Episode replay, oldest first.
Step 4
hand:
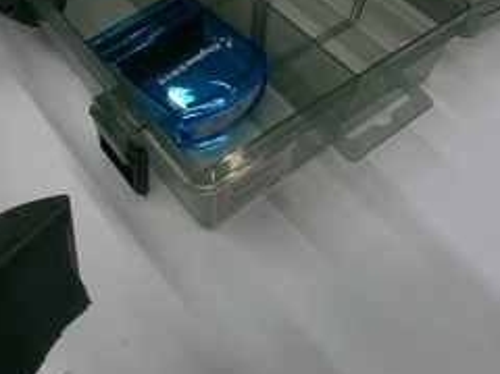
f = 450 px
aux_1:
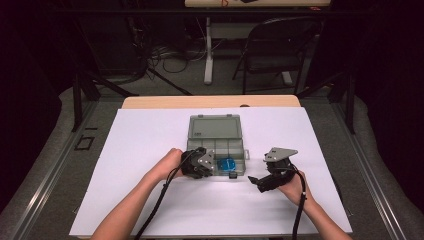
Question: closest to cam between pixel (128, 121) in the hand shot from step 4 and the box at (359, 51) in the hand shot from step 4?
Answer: Pixel (128, 121) in the hand shot from step 4.

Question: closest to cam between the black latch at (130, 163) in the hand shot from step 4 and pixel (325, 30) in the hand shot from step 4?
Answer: The black latch at (130, 163) in the hand shot from step 4.

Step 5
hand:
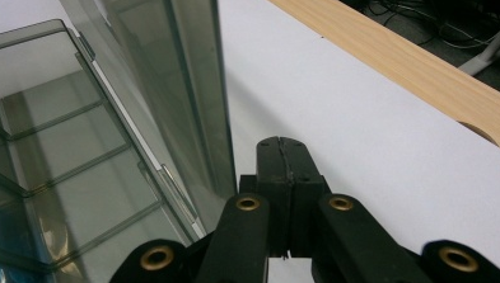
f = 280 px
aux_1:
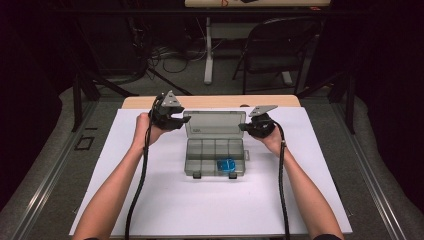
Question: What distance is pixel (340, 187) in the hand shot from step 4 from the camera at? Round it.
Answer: 17 centimeters.

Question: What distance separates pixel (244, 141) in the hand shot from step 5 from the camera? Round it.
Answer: 18 centimeters.

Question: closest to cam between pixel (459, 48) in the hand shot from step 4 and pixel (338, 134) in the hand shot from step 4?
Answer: Pixel (338, 134) in the hand shot from step 4.

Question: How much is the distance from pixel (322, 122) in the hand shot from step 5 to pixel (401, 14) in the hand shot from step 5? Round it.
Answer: 161 centimeters.

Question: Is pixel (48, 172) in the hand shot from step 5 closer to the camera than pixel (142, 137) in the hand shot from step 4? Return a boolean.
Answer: False

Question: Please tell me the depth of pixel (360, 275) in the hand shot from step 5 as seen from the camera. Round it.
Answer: 5 centimeters.

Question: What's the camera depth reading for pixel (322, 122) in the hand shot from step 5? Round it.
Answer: 19 centimeters.

